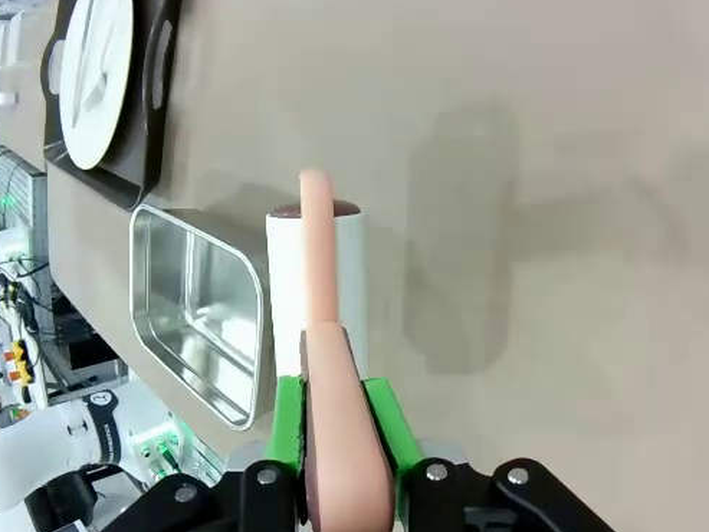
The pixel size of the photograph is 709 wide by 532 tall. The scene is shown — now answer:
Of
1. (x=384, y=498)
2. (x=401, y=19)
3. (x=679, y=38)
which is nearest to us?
(x=384, y=498)

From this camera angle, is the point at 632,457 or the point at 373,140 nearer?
the point at 632,457

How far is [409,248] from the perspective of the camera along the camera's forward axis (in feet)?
0.949

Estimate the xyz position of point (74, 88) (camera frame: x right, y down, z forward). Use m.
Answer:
(-0.377, -0.243, 0.606)

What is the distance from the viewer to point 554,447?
24.0 cm

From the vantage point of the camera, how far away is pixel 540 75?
0.223m

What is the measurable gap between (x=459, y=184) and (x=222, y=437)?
1.099 ft

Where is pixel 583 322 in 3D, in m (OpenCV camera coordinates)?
(0.106, 0.026, 0.225)

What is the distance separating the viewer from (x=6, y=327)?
213.1 cm

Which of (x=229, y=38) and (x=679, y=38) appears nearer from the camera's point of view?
(x=679, y=38)

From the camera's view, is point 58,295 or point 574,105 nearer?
point 574,105

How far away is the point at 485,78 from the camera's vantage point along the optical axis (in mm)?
242

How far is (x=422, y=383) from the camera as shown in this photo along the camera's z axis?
0.967ft

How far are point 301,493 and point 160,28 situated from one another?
0.448 m

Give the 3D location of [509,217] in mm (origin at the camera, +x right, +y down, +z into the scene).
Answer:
(75, -24, 245)

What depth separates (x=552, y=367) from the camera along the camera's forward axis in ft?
0.782

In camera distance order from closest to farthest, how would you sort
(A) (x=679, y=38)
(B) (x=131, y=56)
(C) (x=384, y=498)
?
(C) (x=384, y=498), (A) (x=679, y=38), (B) (x=131, y=56)

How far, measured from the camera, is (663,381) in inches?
7.89

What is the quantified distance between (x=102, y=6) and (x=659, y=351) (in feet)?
2.104

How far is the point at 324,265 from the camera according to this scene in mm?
181

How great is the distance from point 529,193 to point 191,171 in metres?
0.305

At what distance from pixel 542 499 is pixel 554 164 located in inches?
6.70
